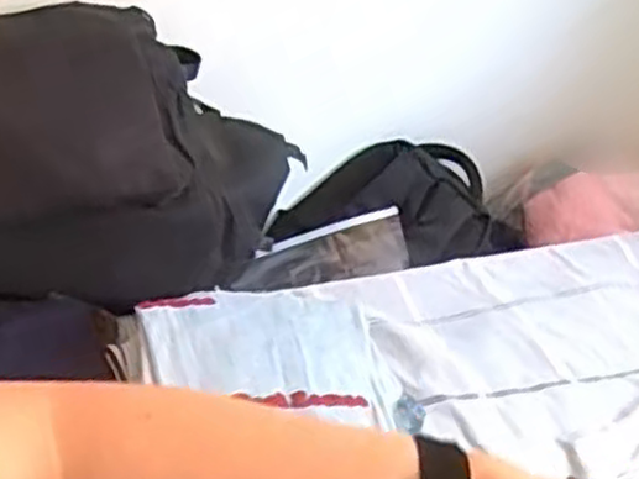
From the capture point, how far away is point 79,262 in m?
1.091

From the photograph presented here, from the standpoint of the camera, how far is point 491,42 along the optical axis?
5.910ft

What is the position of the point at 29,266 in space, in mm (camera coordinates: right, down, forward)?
(-363, 33, 1075)

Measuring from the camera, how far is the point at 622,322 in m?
1.275

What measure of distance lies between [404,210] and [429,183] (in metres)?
0.067

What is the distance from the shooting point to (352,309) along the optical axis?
3.386ft

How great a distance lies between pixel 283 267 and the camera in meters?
1.544

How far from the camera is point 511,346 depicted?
3.988 ft

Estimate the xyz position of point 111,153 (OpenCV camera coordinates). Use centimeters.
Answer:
(-25.9, -10.7, 108.0)

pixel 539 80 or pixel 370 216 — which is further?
pixel 539 80

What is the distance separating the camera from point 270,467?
341 millimetres

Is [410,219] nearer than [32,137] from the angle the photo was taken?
No

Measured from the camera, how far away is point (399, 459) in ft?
1.145

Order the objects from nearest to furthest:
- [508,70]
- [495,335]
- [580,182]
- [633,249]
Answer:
[495,335] → [633,249] → [580,182] → [508,70]

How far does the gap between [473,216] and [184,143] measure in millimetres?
607

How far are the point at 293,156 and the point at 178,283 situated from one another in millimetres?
267

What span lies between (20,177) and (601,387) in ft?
2.648

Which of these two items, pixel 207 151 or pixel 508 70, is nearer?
pixel 207 151

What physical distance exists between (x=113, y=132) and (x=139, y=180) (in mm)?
74

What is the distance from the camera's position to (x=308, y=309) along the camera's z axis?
1022 mm

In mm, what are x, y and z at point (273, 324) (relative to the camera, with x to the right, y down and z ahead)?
(-54, 98, 1010)

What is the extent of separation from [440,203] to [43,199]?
2.349 ft

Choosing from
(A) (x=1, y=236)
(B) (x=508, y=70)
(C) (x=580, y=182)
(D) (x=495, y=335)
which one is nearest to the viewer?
(A) (x=1, y=236)
